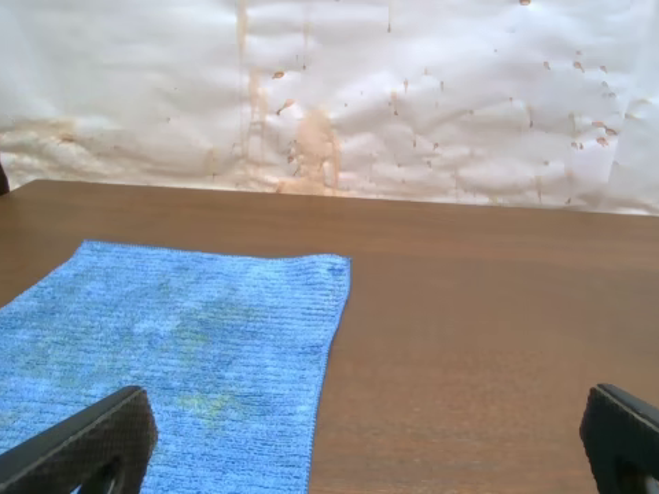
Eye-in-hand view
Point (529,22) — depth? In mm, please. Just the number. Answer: 503
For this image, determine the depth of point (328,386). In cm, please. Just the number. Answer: 32.5
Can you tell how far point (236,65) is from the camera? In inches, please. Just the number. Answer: 22.6
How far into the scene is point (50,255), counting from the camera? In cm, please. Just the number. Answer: 48.9
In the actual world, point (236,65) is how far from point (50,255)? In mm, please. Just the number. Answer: 311
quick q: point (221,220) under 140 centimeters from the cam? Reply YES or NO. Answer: YES.
